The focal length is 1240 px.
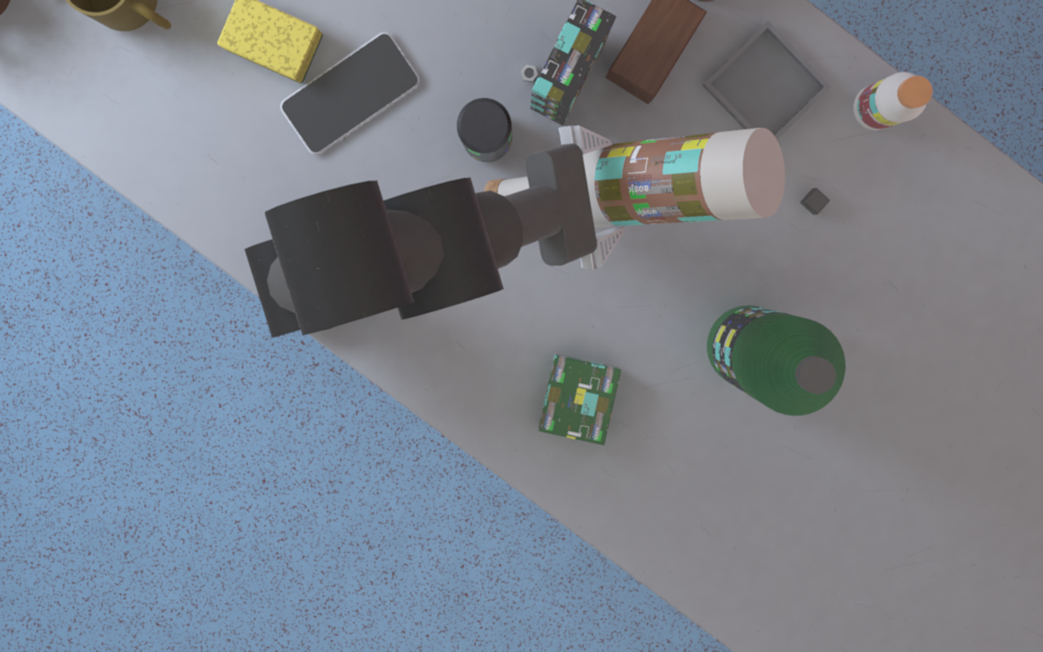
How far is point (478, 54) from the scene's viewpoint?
1.31 m

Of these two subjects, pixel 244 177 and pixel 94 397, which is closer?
pixel 244 177

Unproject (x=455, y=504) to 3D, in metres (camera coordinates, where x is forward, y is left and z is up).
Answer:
(2.010, 0.108, -0.291)

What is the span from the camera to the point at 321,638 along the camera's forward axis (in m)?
2.02

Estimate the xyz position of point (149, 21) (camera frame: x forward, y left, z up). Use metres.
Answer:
(1.307, 0.393, 0.322)

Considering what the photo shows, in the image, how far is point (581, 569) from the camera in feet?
6.62

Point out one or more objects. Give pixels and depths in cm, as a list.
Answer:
- block (655, 46): 124.8 cm
- mug (121, 13): 123.8 cm

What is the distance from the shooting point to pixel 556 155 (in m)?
1.05

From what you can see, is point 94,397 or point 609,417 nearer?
point 609,417

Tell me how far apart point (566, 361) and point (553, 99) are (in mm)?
293

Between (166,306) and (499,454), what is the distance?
34.11 inches

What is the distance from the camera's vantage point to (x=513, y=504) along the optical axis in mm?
2010

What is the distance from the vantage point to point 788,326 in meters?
1.09

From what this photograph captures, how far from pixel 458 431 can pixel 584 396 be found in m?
0.14

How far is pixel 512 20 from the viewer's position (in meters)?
1.31

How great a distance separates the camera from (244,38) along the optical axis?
50.09 inches

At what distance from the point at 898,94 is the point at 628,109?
0.28 m
